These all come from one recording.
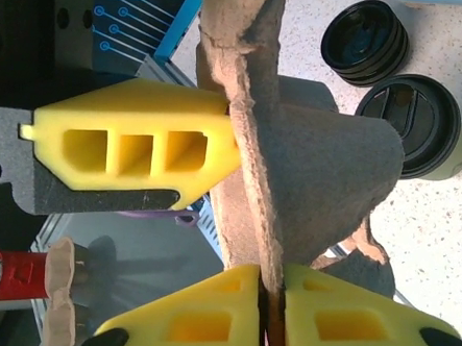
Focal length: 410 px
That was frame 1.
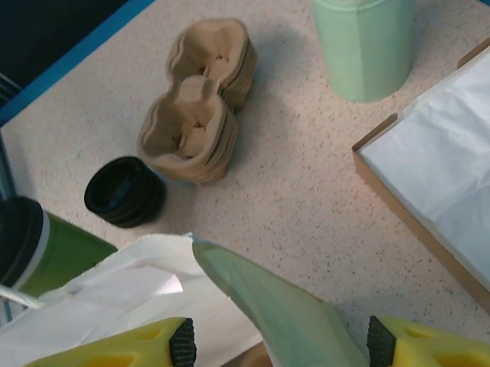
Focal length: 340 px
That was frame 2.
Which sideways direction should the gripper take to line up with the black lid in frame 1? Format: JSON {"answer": "right"}
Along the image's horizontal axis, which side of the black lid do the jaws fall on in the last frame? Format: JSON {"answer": "right"}
